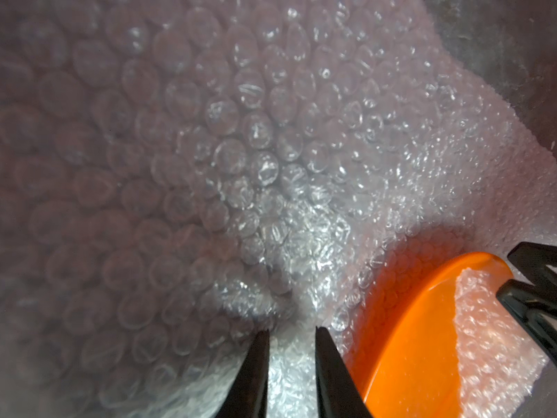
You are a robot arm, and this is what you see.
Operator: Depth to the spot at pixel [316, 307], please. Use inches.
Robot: 4.2
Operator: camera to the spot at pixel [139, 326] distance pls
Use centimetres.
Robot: 8.1
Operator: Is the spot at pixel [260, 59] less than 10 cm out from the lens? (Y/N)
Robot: Y
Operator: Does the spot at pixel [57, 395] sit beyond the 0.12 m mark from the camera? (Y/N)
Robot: N
